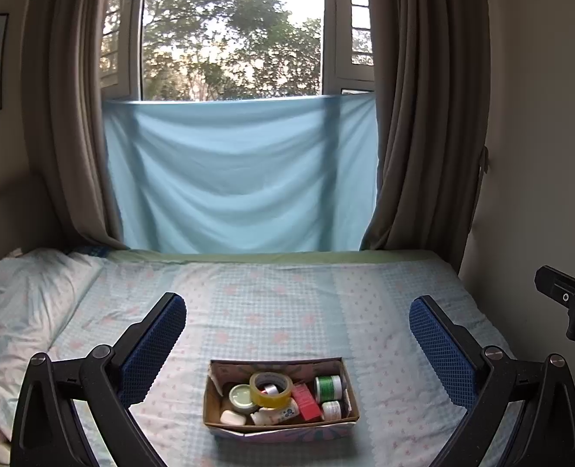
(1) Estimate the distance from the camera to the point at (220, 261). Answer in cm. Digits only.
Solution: 105.3
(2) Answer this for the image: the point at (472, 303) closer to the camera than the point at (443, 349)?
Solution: Nope.
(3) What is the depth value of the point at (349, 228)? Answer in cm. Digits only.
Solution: 131.2
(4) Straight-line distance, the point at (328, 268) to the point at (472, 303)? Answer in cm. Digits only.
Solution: 58.6
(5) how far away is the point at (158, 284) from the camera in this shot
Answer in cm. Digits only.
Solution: 93.0
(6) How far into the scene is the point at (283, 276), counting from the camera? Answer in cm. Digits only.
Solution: 97.6
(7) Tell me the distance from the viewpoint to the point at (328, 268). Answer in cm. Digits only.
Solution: 101.1
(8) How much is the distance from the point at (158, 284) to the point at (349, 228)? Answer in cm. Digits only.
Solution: 92.1
